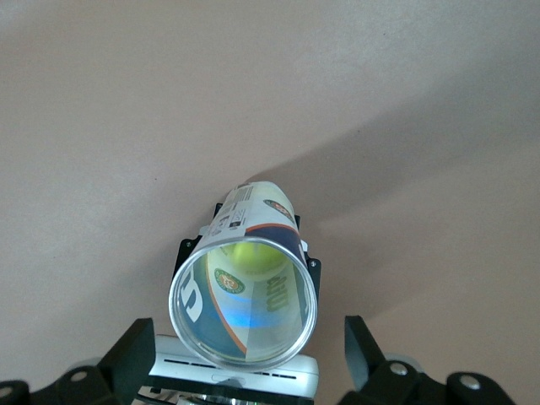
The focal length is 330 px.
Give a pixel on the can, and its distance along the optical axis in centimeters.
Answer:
[243, 309], 20.4 centimeters

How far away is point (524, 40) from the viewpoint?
32.0 cm

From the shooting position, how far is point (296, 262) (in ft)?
0.530

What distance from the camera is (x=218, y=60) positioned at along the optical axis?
0.331 meters

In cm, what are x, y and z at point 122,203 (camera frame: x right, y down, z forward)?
(-16.9, 0.0, 36.8)

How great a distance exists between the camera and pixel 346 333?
5.67 inches

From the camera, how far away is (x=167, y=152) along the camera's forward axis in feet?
1.161

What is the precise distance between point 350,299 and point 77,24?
0.419 m

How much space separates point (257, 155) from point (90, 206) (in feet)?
0.655

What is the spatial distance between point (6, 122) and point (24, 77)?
0.178 feet

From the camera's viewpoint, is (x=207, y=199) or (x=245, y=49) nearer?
(x=245, y=49)

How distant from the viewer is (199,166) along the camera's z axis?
1.172 feet

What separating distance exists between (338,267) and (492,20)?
29.6 centimetres

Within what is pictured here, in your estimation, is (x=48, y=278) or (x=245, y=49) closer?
(x=245, y=49)

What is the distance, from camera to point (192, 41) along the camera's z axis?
0.327 meters

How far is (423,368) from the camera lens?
0.412 metres

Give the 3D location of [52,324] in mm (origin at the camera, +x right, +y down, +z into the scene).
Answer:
(-277, 153, 409)

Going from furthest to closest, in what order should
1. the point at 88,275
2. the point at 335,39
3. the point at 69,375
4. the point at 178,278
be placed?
the point at 88,275, the point at 335,39, the point at 178,278, the point at 69,375
